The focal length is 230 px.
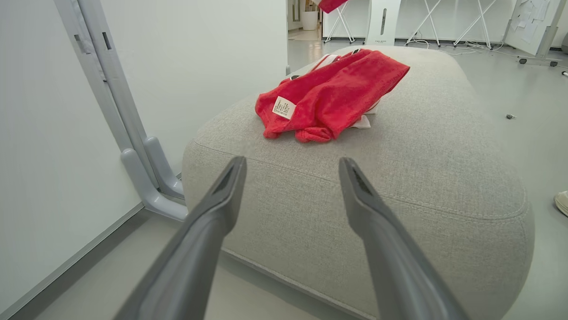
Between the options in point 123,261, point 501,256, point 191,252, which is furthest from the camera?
point 123,261

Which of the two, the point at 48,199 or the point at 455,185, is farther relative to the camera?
the point at 48,199

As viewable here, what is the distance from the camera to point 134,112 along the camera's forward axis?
57.4cm

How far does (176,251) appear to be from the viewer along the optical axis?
0.062 meters

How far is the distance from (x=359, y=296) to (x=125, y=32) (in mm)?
699

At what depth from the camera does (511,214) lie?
246mm

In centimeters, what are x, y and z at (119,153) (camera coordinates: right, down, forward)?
(-40.1, -1.6, 56.1)

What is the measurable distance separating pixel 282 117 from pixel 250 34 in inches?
29.58

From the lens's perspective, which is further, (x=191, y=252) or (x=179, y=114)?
(x=179, y=114)

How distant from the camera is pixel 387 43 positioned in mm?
2986

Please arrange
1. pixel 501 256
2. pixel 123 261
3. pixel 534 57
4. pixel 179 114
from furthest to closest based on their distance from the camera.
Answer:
pixel 534 57 → pixel 179 114 → pixel 123 261 → pixel 501 256

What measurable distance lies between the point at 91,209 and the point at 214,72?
21.07 inches

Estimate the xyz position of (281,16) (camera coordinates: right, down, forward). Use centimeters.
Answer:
(-0.9, -71.6, 113.2)

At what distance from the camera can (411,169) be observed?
29.0 cm

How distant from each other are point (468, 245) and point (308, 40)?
13.688ft

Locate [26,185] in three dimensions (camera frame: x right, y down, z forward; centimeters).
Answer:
(-47.5, 4.8, 40.9)

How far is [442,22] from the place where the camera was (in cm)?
294.0

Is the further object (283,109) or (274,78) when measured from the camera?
(274,78)

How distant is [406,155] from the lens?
30.5cm

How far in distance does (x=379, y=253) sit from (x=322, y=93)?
283 millimetres

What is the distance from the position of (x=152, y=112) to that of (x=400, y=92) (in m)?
0.609

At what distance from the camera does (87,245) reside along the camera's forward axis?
0.532m

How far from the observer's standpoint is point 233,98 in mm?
924
